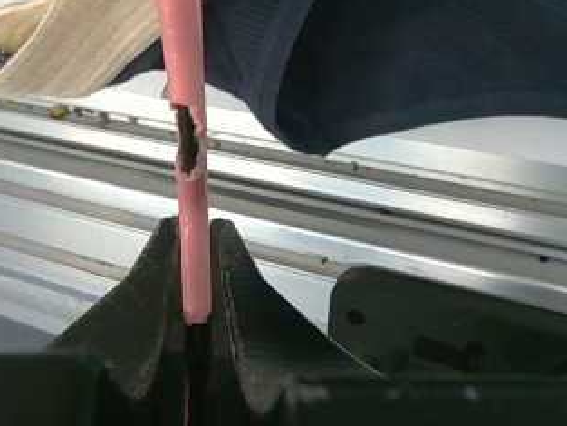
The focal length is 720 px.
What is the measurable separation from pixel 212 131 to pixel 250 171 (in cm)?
2.0

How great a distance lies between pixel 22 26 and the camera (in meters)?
0.159

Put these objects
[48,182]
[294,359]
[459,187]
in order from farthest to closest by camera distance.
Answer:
[48,182] > [459,187] > [294,359]

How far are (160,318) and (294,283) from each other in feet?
0.604

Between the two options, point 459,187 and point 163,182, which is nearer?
point 459,187

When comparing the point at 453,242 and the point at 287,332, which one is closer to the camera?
the point at 287,332

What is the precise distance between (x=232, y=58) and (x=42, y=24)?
0.258 ft

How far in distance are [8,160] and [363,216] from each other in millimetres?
155

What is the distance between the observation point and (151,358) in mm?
77

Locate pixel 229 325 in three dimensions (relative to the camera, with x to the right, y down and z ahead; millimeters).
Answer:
(-7, 14, 90)

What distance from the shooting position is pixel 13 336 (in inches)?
13.87

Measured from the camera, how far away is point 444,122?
211 millimetres

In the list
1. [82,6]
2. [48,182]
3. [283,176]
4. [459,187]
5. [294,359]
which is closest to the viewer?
[294,359]

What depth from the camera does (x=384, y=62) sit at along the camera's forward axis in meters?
0.206

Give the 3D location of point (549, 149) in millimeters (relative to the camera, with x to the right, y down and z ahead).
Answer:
(77, -19, 216)

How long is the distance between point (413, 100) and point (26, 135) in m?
0.172

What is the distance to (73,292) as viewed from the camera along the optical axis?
32.1 centimetres

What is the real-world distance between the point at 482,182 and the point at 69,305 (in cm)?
19.2

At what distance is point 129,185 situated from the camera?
0.927 ft

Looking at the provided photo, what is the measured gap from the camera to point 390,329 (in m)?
0.258

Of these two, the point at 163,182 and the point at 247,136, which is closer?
the point at 247,136

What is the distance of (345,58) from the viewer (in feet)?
0.694

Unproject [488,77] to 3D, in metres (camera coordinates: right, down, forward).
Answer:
(0.057, -0.038, 0.203)
